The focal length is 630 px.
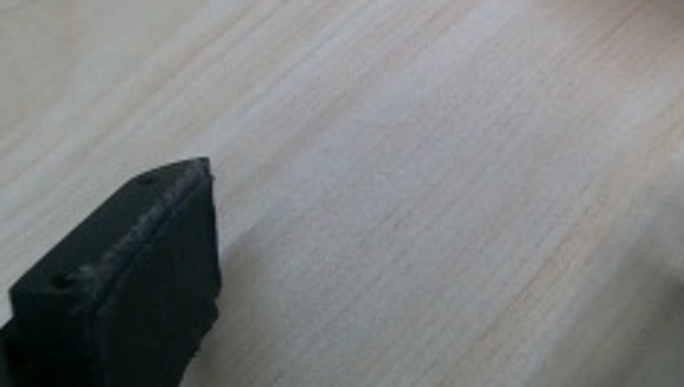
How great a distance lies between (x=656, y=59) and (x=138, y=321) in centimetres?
10.7

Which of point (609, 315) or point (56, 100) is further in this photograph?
point (56, 100)

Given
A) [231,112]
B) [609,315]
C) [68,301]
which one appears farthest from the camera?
[231,112]

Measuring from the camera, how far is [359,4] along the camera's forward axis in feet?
0.435

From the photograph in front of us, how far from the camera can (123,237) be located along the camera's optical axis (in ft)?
0.235

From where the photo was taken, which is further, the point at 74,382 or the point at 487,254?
the point at 487,254

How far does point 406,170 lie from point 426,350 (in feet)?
0.106

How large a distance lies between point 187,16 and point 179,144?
0.103 ft

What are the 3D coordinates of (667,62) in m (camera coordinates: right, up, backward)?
(0.066, 0.026, -0.120)

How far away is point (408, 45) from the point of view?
0.416 ft

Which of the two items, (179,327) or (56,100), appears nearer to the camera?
(179,327)

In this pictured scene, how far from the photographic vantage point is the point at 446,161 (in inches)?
4.53

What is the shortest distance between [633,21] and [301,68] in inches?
2.75

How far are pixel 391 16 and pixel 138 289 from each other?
0.083 meters

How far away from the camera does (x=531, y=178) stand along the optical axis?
0.112 meters

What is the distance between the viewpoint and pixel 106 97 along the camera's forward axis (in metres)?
0.127

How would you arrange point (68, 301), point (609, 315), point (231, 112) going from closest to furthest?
point (68, 301) < point (609, 315) < point (231, 112)

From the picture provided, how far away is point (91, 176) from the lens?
120 millimetres

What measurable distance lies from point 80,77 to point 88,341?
3.20 inches

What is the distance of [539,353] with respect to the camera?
0.100 meters

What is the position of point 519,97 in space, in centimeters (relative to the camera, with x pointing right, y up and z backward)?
(3.5, 1.9, -12.0)

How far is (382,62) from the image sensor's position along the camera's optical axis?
4.94 inches

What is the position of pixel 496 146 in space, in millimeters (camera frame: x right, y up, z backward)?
(29, 9, -116)
